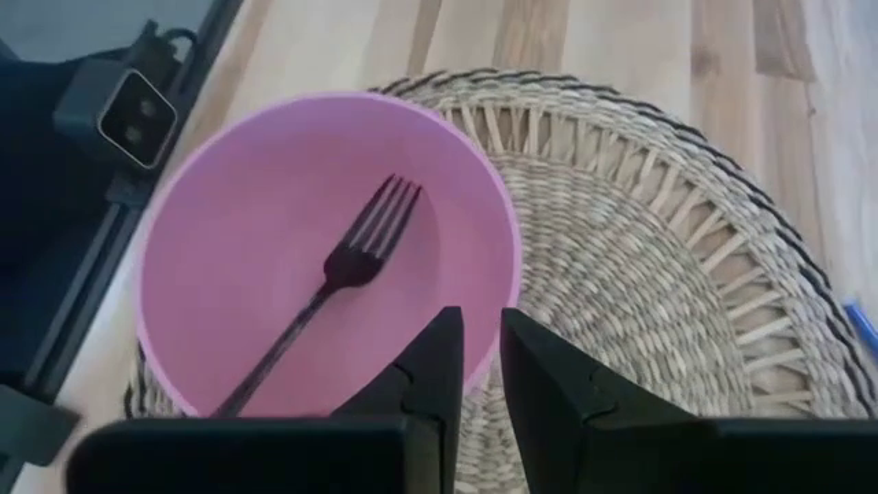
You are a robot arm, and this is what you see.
Prompt: So in this frame, is the bowl at <247, 275> off to the left or the right of the gripper?
Response: left

Prompt: Looking at this photo, which direction (right or left) should the gripper shift to line up with the dark fork at <336, 281>?
Response: left

